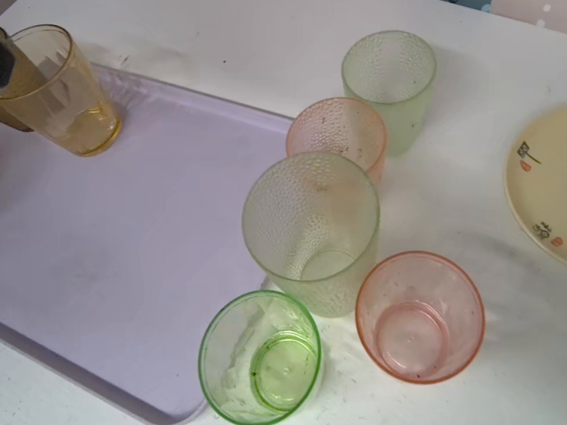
1. Distance between the point at (395, 75) and the green tumbler at (261, 359) please
25.3 cm
2. Distance between the flat pale lilac plastic tray at (85, 257) and the smooth amber-yellow tumbler at (66, 92) please
13.6 cm
3. Distance between the point at (227, 95) and the point at (515, 104) please
29.2 cm
4. Distance between the point at (498, 307) and the point at (120, 296) please
31.2 cm
5. Distance between the point at (336, 285) and the point at (345, 76) please
17.4 cm
6. Which is closest to the camera between the flat pale lilac plastic tray at (85, 257) and the green tumbler at (261, 359)?
The green tumbler
7. How far is the smooth amber-yellow tumbler at (66, 92) from where the picture was taken?
37.4 cm
8. Can you tell how far the point at (515, 104) is from the camera?
35.5 cm
